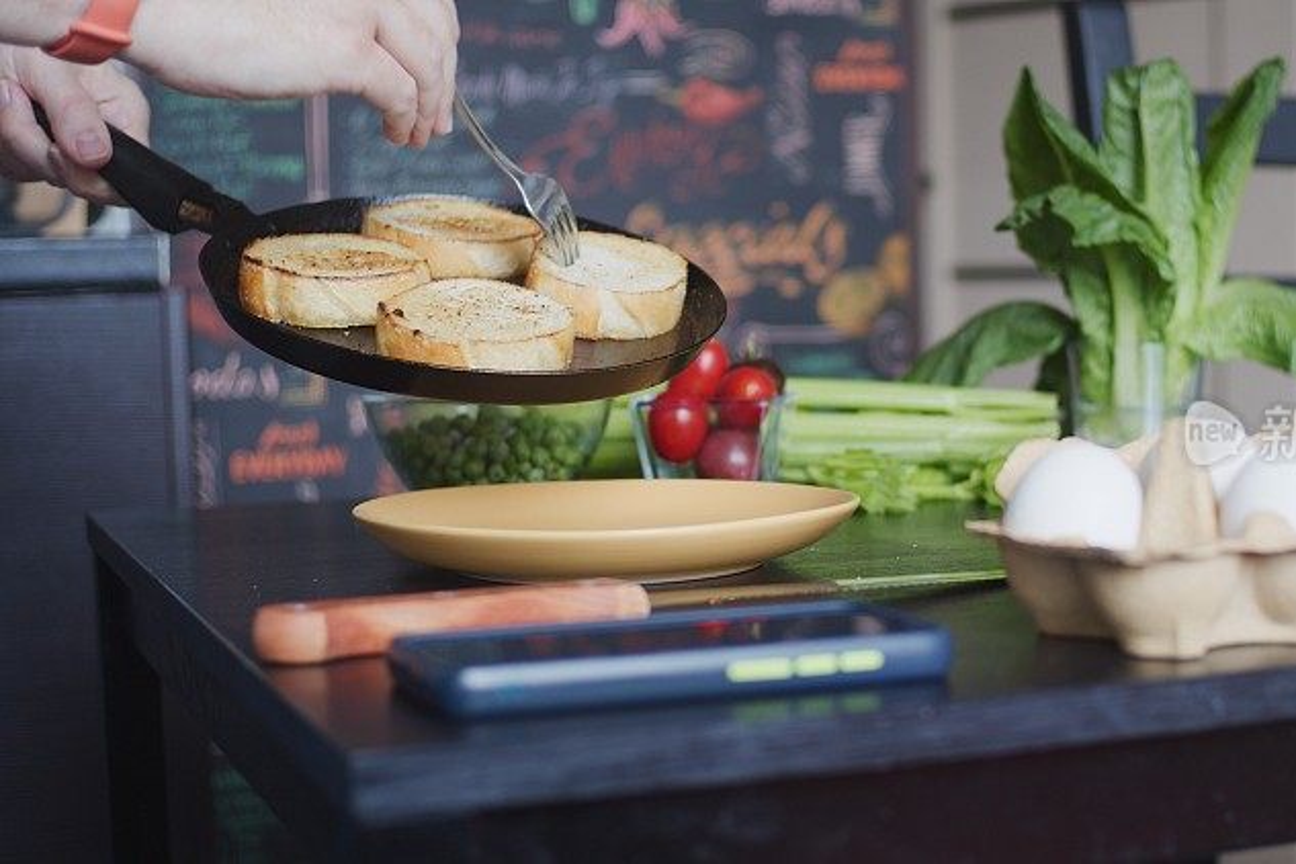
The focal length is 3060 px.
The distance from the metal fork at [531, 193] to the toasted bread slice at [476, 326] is 0.4 feet.
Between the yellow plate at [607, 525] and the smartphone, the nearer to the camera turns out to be the smartphone.
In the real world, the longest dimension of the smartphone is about 0.5 feet.
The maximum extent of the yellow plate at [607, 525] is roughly 0.6 feet.
